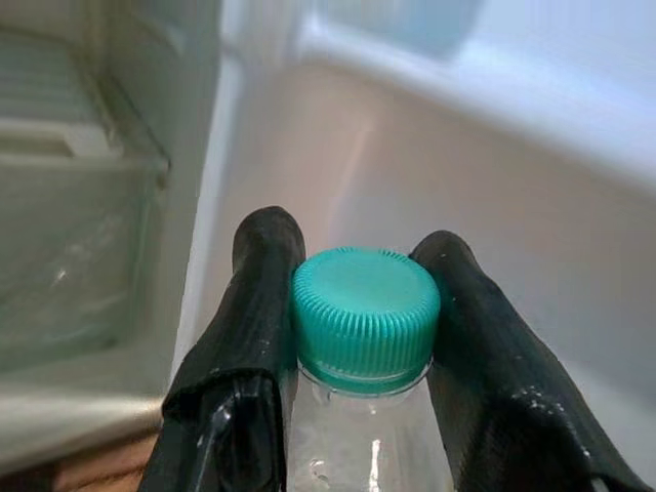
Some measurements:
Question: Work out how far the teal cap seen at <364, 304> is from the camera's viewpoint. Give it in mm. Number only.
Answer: 73

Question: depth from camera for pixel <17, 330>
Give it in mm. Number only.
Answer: 385

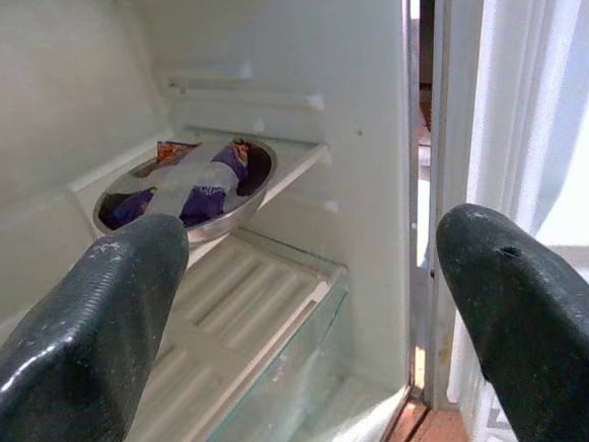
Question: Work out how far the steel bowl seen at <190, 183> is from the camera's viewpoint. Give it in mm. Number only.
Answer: 340

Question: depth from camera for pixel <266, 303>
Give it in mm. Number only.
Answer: 508

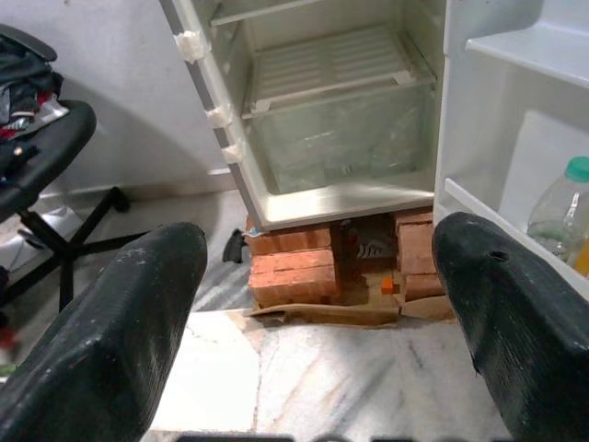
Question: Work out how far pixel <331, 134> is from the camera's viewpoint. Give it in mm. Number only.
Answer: 781

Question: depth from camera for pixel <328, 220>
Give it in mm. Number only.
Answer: 823

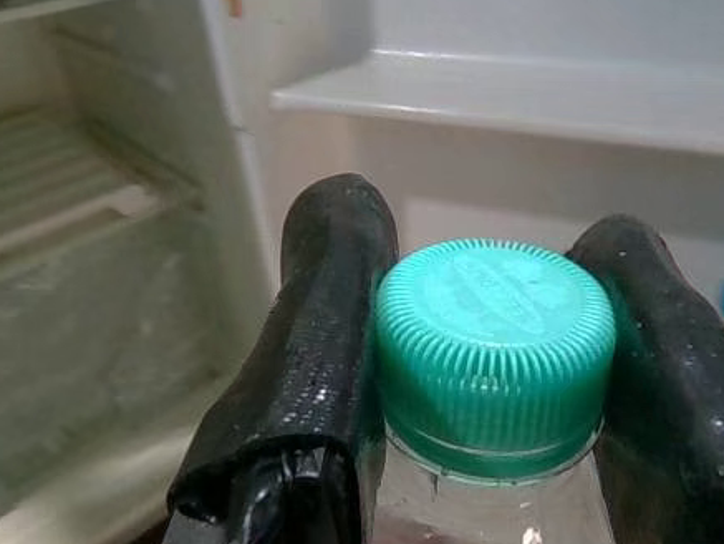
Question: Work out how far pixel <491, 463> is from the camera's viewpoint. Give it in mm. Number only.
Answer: 73

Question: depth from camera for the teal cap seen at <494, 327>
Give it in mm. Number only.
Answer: 72

